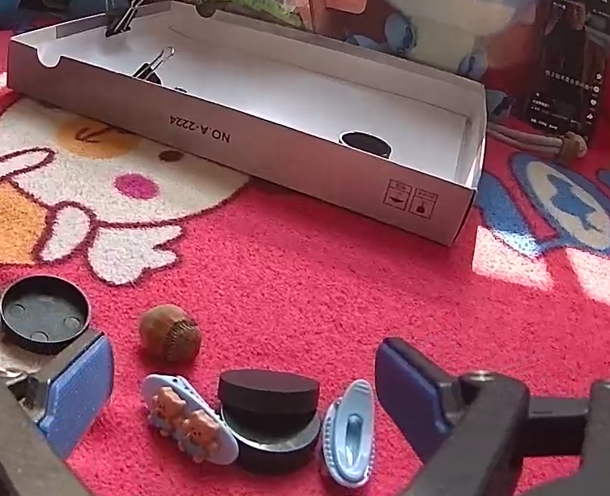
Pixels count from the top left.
**Question:** Which would the camera see as farther away: point (593, 96) or point (132, 150)?
**Answer:** Point (593, 96).

**Question:** Where in the image do you see a black round cap, and how far from the camera (in m)?
**Answer:** (270, 411), 0.179 m

**Question:** Distance of point (310, 310) from the lens?
**Answer:** Around 0.248 m.

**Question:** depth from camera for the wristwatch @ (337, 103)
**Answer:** There isn't a wristwatch in this view.

